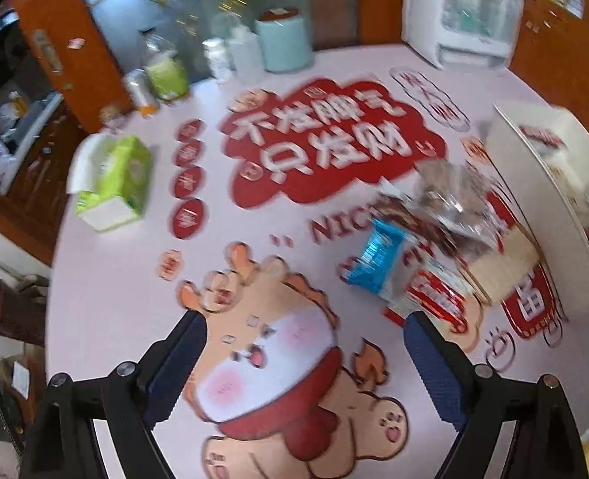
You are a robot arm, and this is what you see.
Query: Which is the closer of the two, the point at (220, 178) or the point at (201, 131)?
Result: point at (220, 178)
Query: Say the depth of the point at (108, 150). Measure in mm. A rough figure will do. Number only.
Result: 330
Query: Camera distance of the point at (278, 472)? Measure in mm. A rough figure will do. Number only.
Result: 183
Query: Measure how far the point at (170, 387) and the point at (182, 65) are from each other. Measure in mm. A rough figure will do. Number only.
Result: 598
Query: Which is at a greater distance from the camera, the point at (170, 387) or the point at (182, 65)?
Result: point at (182, 65)
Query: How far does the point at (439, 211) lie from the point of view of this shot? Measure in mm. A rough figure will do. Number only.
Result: 235
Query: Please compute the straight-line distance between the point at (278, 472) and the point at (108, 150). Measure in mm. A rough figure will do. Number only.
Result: 477
